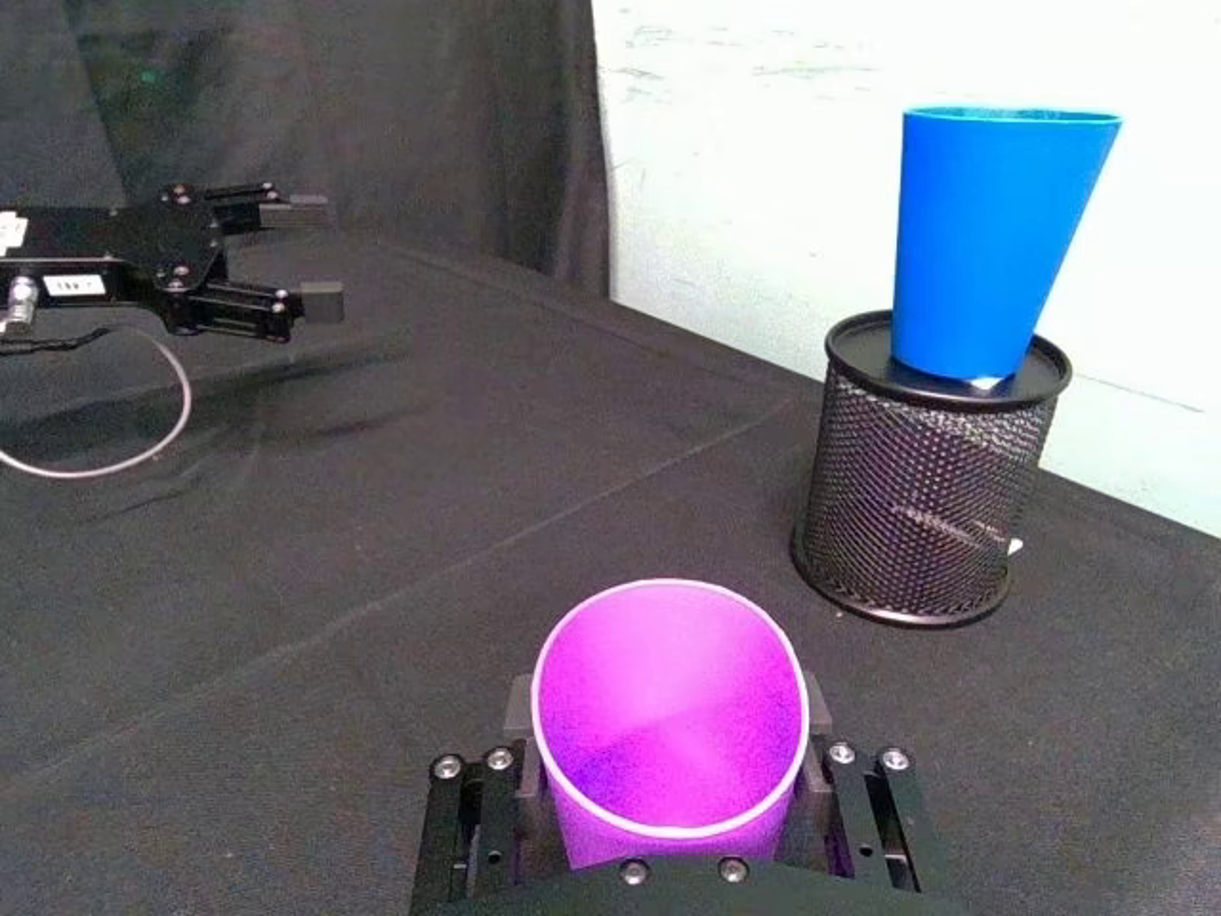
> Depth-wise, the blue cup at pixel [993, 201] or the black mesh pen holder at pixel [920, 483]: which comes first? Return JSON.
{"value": "blue cup"}
